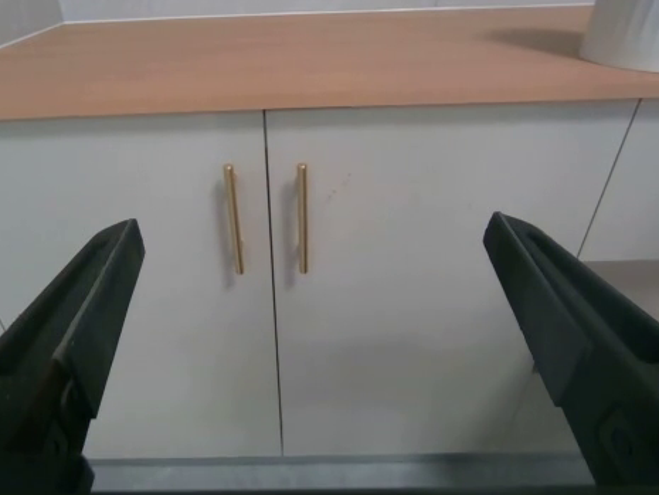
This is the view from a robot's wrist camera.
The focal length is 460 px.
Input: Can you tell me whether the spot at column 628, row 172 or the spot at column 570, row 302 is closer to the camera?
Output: the spot at column 570, row 302
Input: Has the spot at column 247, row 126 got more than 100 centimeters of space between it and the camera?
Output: no
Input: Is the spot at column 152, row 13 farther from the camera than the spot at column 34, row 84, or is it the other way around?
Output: the spot at column 152, row 13
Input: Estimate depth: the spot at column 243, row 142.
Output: 49.8 centimeters
